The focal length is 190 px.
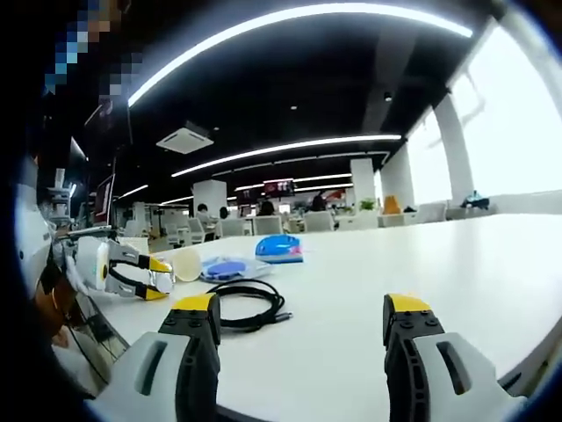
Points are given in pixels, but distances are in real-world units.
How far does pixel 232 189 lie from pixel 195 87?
342.2cm

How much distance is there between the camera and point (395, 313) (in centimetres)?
7.6

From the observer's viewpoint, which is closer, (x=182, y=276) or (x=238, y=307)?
(x=238, y=307)

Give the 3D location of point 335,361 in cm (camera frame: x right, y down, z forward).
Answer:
(3.2, 12.5, 11.9)

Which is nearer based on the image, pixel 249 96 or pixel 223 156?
pixel 249 96

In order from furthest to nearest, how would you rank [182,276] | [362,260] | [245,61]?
[245,61]
[362,260]
[182,276]

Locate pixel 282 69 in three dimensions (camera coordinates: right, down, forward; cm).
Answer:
(-20.9, -200.8, 198.8)

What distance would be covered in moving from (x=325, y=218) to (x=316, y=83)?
2.16 m

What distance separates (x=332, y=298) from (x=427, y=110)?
356.3 cm

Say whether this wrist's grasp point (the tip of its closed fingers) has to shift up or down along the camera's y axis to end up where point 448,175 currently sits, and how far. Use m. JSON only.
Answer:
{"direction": "up", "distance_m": 0.606}

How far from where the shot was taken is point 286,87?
240.3cm

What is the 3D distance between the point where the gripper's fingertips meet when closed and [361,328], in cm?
9.7

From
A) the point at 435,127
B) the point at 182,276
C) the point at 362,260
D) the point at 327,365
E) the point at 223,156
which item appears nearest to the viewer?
the point at 327,365

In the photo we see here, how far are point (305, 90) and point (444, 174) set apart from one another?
249.7 cm

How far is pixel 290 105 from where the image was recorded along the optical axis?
9.486ft

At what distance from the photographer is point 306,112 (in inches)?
122.47

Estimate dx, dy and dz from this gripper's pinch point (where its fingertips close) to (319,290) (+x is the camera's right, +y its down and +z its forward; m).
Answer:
(0.025, 0.072, 0.166)

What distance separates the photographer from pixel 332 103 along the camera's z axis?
2.87m

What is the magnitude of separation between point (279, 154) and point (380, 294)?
4.84m

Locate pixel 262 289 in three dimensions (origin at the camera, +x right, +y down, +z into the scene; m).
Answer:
(-0.064, 0.135, 0.313)

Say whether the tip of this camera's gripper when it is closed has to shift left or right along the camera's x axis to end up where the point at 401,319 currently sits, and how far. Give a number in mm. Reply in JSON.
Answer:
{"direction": "right", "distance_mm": 40}

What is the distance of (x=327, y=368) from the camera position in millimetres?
112

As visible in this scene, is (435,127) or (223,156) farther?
(223,156)

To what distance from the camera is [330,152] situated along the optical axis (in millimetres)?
4742

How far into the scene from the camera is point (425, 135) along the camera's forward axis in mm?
2453

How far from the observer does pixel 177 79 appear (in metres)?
1.68

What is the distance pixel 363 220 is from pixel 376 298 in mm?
3133
